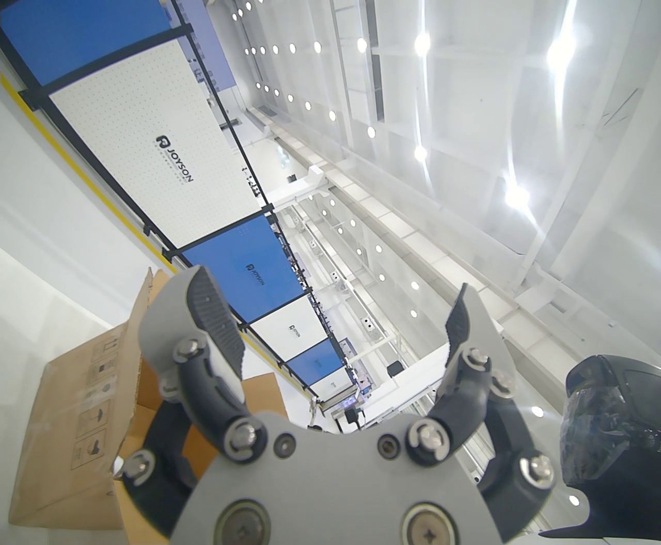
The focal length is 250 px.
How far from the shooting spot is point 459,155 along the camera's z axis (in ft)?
16.19

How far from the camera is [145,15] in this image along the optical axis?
4.589 feet

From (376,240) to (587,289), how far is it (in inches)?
198.17

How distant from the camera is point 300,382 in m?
5.07

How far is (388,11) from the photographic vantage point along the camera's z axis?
4.47 meters

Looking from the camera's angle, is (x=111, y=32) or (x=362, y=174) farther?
(x=362, y=174)

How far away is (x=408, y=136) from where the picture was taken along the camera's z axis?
5708 mm

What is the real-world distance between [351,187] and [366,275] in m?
3.02

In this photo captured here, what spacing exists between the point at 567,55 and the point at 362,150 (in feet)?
17.10

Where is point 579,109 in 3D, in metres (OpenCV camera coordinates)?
(3.354, -2.274, 3.081)

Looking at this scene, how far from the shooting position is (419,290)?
698.6 cm

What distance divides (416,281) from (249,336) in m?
4.84

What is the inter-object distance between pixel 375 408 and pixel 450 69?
7.29 meters

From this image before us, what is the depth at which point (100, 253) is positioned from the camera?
1.52 meters

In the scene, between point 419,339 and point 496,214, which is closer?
point 496,214

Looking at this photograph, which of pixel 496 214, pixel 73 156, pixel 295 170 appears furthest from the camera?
pixel 295 170

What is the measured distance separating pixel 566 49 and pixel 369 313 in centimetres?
653.7

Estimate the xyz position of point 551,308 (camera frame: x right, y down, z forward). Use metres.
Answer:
(4.331, 0.752, 4.831)

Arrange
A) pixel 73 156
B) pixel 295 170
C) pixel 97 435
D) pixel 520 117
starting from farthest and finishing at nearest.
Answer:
pixel 295 170
pixel 520 117
pixel 73 156
pixel 97 435

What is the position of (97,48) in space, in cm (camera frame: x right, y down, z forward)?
(-155.3, -143.9, 139.5)

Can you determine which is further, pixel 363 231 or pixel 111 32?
pixel 363 231

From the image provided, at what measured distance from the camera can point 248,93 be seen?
8.72 m

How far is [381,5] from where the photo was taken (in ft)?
14.79
